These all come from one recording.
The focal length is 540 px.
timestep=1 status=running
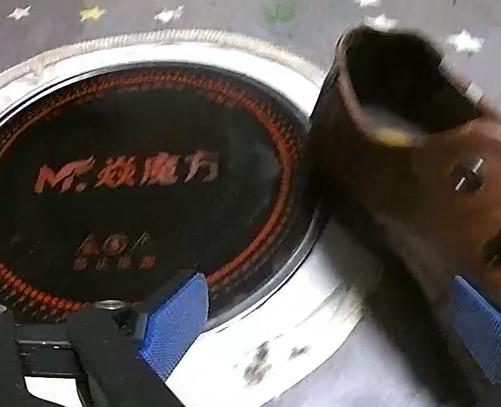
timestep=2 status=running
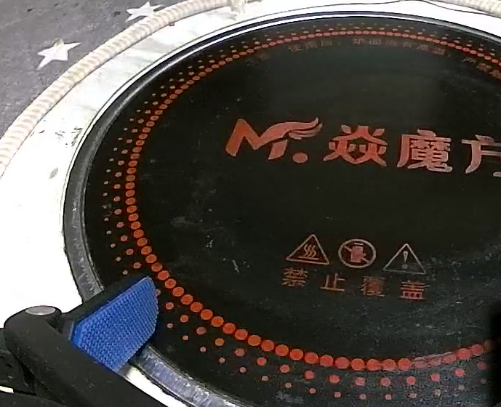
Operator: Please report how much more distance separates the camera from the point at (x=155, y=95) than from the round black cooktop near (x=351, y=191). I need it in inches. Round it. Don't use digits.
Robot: two inches
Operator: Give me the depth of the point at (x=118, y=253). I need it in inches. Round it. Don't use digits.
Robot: seven inches
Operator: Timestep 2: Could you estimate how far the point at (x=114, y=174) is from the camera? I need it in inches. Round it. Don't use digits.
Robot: eight inches
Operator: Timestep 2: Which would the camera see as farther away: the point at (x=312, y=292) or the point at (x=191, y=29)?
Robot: the point at (x=191, y=29)
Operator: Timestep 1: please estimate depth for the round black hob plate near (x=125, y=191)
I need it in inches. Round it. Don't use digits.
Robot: twelve inches
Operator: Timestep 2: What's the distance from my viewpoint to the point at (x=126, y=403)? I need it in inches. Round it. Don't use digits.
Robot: three inches
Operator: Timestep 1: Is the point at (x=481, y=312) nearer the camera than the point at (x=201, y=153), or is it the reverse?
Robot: the point at (x=481, y=312)
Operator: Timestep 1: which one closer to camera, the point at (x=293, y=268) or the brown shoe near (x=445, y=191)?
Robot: the brown shoe near (x=445, y=191)
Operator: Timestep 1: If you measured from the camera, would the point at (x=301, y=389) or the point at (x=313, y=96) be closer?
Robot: the point at (x=301, y=389)
